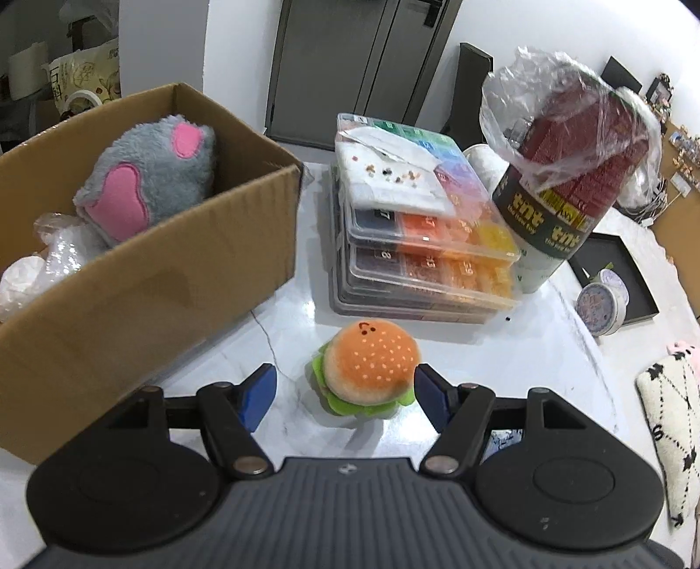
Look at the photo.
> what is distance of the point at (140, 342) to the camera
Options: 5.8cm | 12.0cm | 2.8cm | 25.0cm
12.0cm
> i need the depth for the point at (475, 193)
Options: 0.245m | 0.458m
0.245m
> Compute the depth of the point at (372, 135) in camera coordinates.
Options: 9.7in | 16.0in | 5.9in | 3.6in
9.7in
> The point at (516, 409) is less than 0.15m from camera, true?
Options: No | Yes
Yes
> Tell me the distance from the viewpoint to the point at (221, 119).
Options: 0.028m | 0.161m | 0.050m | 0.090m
0.161m
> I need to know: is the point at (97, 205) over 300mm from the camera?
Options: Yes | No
No
